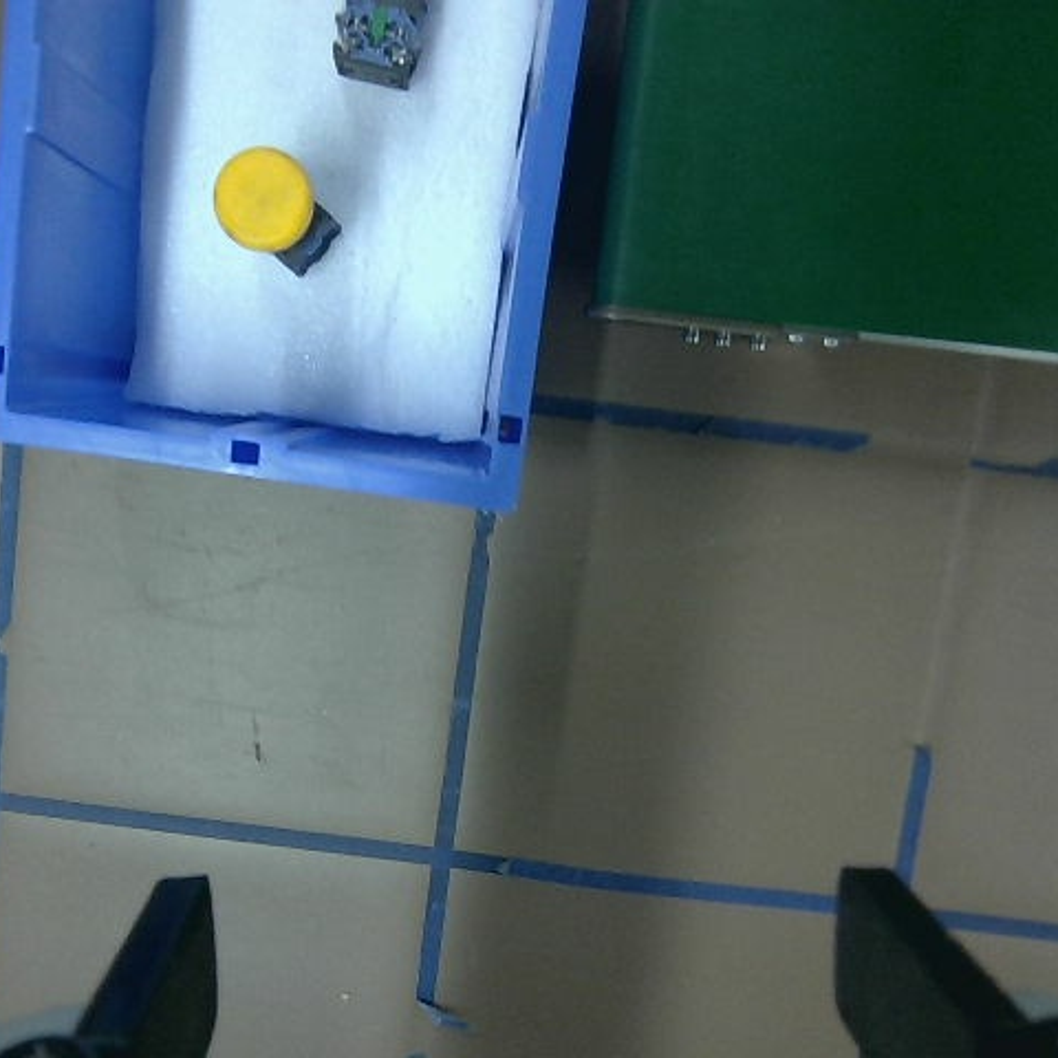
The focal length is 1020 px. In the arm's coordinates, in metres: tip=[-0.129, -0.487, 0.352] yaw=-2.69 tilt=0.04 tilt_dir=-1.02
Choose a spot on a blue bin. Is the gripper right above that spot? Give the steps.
Blue bin: pixel (62, 247)
Spot straight below the gripper: (471, 589)
Error right in the image ≈ -0.161 m
Error up in the image ≈ 0.154 m
Image right, in the arm's axes = (cos(yaw), sin(yaw)) = (cos(-2.69), sin(-2.69)) = (-0.900, -0.436)
Image up, in the arm's axes = (-sin(yaw), cos(yaw)) = (0.436, -0.900)
Move = error right · image right + error up · image up = -0.161 · (-0.900, -0.436) + 0.154 · (0.436, -0.900) = (0.212, -0.068) m
Goal = tip + move = (-0.129, -0.487) + (0.212, -0.068) = (0.083, -0.555) m
Distance to move = √(0.212² + (-0.068)²) = 0.223 m
Lined up (within 0.02 m)? 0.223 ≥ 0.02, so no
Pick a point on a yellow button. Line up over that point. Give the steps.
Yellow button: pixel (263, 186)
Spot straight below the gripper: (471, 589)
Error right in the image ≈ -0.079 m
Error up in the image ≈ 0.173 m
Image right, in the arm's axes = (cos(yaw), sin(yaw)) = (cos(-2.69), sin(-2.69)) = (-0.900, -0.436)
Image up, in the arm's axes = (-sin(yaw), cos(yaw)) = (0.436, -0.900)
Move = error right · image right + error up · image up = -0.079 · (-0.900, -0.436) + 0.173 · (0.436, -0.900) = (0.147, -0.121) m
Goal = tip + move = (-0.129, -0.487) + (0.147, -0.121) = (0.018, -0.608) m
Distance to move = √(0.147² + (-0.121)²) = 0.190 m
Lined up to begin with (within 0.02 m)? 0.190 ≥ 0.02, so no
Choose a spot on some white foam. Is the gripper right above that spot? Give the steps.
White foam: pixel (375, 342)
Spot straight below the gripper: (471, 589)
Error right in the image ≈ -0.042 m
Error up in the image ≈ 0.122 m
Image right, in the arm's axes = (cos(yaw), sin(yaw)) = (cos(-2.69), sin(-2.69)) = (-0.900, -0.436)
Image up, in the arm's axes = (-sin(yaw), cos(yaw)) = (0.436, -0.900)
Move = error right · image right + error up · image up = -0.042 · (-0.900, -0.436) + 0.122 · (0.436, -0.900) = (0.091, -0.091) m
Goal = tip + move = (-0.129, -0.487) + (0.091, -0.091) = (-0.038, -0.578) m
Distance to move = √(0.091² + (-0.091)²) = 0.129 m
Lined up (within 0.02 m)? 0.129 ≥ 0.02, so no
